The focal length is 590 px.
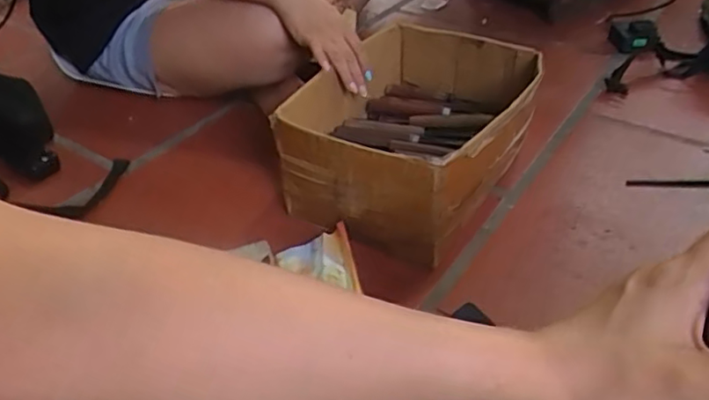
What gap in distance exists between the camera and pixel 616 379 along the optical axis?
0.859 feet

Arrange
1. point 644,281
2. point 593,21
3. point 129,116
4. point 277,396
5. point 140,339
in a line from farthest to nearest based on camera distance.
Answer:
point 593,21 > point 129,116 > point 644,281 > point 277,396 > point 140,339

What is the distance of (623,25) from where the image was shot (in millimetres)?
1135

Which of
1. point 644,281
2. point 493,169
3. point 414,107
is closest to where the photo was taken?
point 644,281

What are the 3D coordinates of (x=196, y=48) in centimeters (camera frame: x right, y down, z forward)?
(-24.1, -23.2, 90.8)

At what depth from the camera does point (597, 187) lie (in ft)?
2.655

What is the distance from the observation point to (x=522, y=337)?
0.287 meters

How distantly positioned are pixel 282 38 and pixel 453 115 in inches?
10.07

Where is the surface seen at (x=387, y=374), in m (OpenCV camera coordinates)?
(0.015, 0.077, 0.262)

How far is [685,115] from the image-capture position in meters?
0.939

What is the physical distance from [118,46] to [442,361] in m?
0.873

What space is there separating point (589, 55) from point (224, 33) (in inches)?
26.77

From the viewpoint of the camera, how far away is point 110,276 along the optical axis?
23.3cm

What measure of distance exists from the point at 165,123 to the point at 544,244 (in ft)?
2.178

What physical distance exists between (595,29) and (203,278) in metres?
1.109

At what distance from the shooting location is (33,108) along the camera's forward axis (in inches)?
38.58

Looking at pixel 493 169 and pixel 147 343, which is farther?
pixel 493 169

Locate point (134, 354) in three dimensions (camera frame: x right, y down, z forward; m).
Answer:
(-0.085, 0.060, 0.229)

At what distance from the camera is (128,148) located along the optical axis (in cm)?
108.0

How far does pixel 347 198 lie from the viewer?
69.0 cm

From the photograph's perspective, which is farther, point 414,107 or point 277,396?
point 414,107

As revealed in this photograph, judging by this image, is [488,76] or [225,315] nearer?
[225,315]

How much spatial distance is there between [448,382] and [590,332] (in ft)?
0.234
